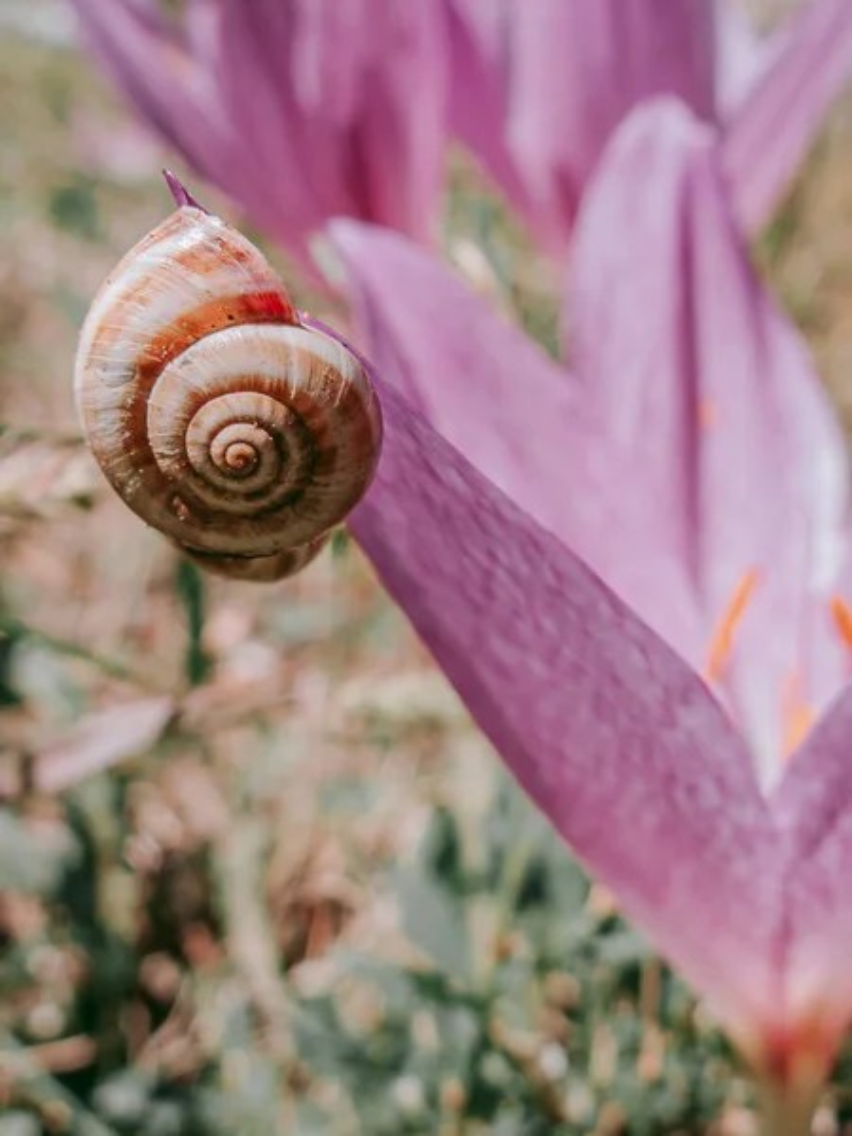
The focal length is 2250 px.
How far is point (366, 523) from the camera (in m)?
0.11
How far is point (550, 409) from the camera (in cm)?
13.6
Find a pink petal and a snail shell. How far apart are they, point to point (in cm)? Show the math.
Pink petal: pixel (585, 712), depth ≈ 11.5 cm
Snail shell: pixel (222, 400), depth ≈ 10.4 cm
Gap in the image plane ≈ 2.3 cm
Depth gap = 11.5 - 10.4 = 1.1 cm
Total distance = √(gap in the image plane² + depth gap²) = √(2.3² + 1.1²) = 2.5 cm
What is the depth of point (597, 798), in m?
0.12
